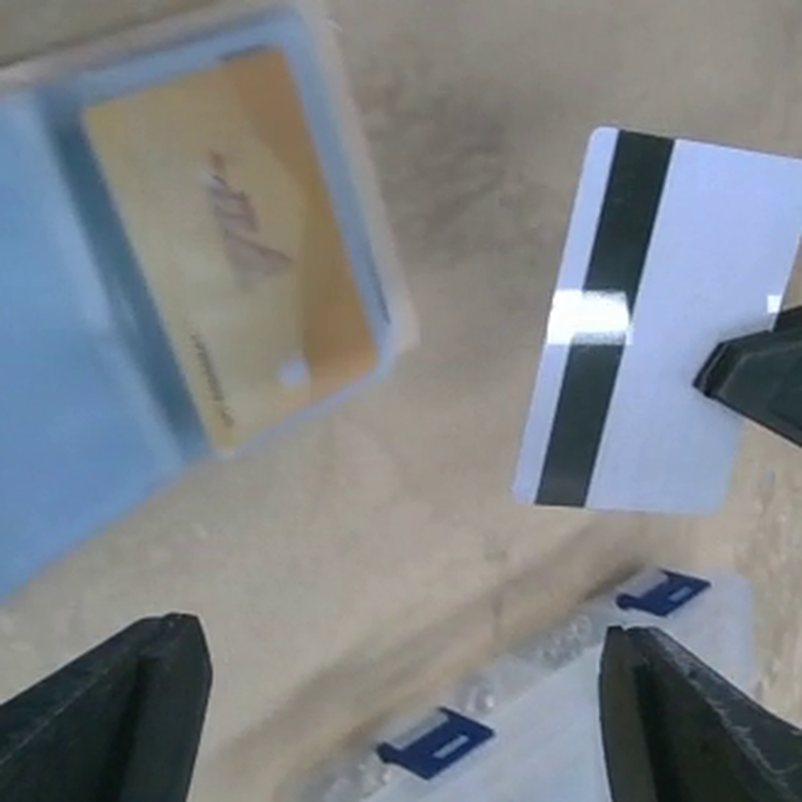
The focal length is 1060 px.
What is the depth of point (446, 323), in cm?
33.6
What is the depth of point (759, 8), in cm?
43.8
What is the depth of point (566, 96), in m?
0.360
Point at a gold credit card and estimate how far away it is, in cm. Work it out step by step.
Position in the image: (206, 150)
Edge pixels: (180, 79), (309, 404)
Size in the image = sqrt((309 - 180)^2 + (404 - 79)^2) = 350 px
Actual size ≈ 8.4 cm
Distance = focal length * actual size / size in the image = 1060 * 8.4 / 350 = 25.4 cm
